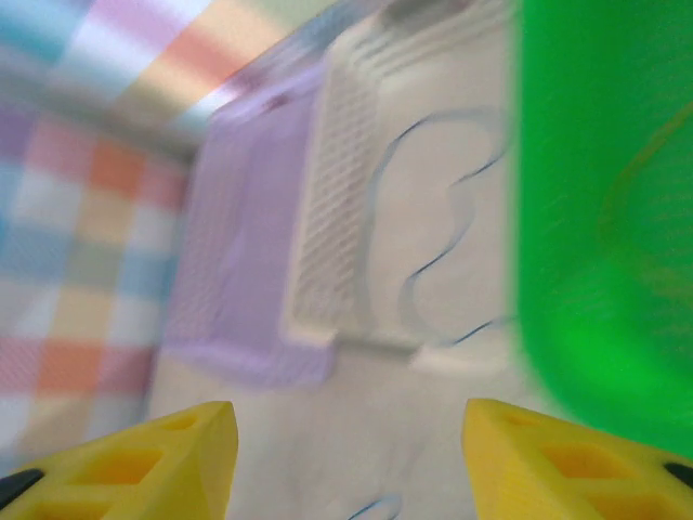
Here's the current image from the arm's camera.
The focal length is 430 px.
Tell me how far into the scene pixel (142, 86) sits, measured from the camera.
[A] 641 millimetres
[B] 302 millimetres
[A]
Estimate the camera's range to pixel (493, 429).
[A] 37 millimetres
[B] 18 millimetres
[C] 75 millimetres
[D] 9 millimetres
[C]
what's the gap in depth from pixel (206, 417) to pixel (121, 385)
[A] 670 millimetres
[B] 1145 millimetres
[A]
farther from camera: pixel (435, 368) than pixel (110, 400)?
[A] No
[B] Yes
[A]
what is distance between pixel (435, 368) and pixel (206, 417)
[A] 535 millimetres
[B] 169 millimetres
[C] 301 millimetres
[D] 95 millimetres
[C]
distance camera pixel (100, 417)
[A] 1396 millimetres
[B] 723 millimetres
[B]
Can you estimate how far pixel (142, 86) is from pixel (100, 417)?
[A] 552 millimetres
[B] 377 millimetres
[A]
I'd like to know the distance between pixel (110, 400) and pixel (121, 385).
29 millimetres
